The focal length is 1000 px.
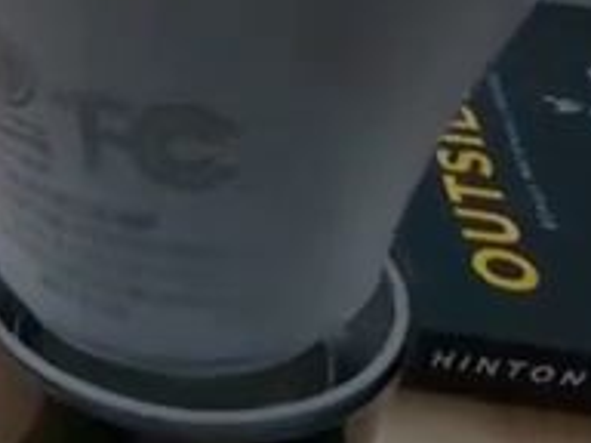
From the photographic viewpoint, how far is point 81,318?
69 mm

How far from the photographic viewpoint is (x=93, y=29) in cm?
5.1

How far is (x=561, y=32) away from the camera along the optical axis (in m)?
0.318

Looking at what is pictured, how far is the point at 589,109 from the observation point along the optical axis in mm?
281

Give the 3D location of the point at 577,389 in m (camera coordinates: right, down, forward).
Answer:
(0.051, 0.032, 0.201)

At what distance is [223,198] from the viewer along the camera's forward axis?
60 mm

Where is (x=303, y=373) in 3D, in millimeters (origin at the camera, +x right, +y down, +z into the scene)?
(0, 11, 75)

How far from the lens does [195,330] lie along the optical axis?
68mm

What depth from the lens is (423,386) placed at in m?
0.199

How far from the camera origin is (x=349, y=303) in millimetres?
75

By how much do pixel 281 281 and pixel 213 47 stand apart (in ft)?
0.068

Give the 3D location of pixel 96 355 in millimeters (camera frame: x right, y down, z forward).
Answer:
(-14, 10, 71)

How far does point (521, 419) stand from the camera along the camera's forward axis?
20.2 centimetres
